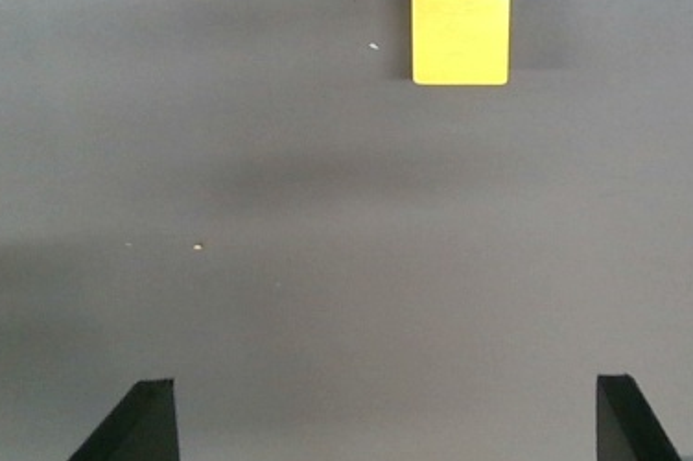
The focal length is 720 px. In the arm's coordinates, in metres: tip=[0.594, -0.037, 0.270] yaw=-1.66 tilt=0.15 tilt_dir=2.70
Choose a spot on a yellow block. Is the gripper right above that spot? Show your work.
Yellow block: pixel (461, 37)
Spot straight below the gripper: (433, 116)
Error right in the image ≈ 0.016 m
Error up in the image ≈ 0.052 m
Image right, in the arm's axes = (cos(yaw), sin(yaw)) = (cos(-1.66), sin(-1.66)) = (-0.089, -0.996)
Image up, in the arm's axes = (-sin(yaw), cos(yaw)) = (0.996, -0.089)
Move = error right · image right + error up · image up = 0.016 · (-0.089, -0.996) + 0.052 · (0.996, -0.089) = (0.050, -0.021) m
Goal = tip + move = (0.594, -0.037) + (0.050, -0.021) = (0.644, -0.058) m
Distance to move = √(0.050² + (-0.021)²) = 0.054 m
Lined up (within 0.02 m)? 0.054 ≥ 0.02, so no
